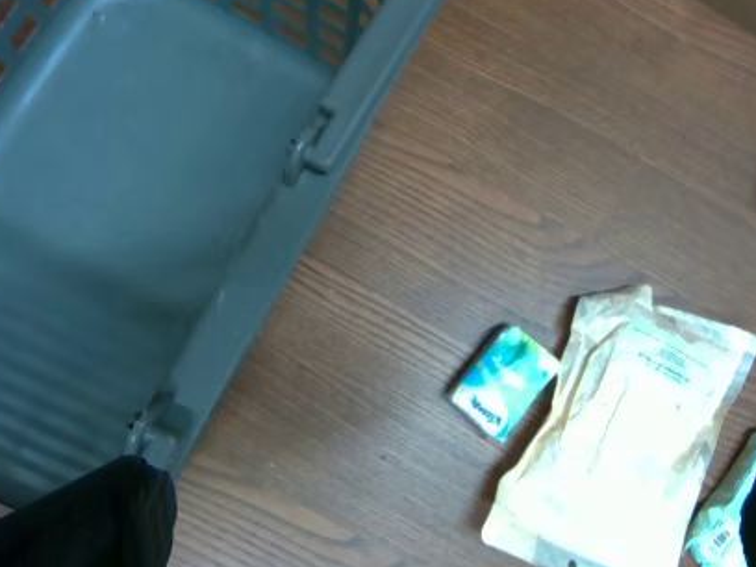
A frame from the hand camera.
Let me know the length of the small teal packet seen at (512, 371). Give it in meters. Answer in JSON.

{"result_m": 0.073}

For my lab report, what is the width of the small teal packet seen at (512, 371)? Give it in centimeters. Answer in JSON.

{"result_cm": 5.1}

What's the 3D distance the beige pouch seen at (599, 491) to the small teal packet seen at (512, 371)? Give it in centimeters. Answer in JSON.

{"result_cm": 10.8}

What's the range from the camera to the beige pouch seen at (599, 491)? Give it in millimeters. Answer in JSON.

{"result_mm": 436}

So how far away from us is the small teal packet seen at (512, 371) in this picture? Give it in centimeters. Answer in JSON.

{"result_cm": 44.0}

